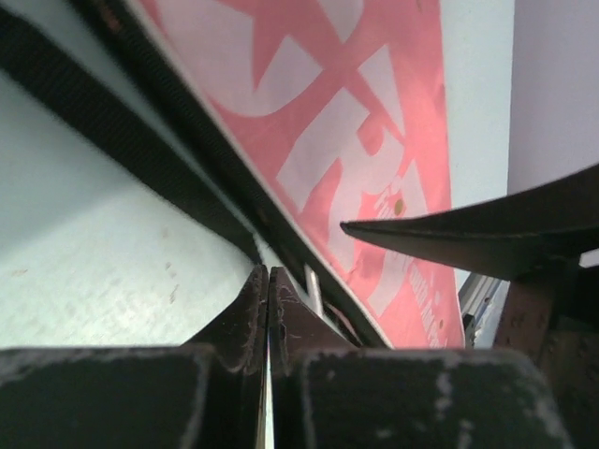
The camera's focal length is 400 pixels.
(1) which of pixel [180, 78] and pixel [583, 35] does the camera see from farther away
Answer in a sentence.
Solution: Of the pair pixel [180, 78] and pixel [583, 35], the one farther out is pixel [583, 35].
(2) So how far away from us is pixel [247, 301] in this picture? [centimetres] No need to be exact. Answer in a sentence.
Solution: Pixel [247, 301] is at a depth of 11 centimeters.
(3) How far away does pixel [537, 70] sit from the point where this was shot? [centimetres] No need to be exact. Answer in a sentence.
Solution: Measured from the camera, pixel [537, 70] is 53 centimeters away.
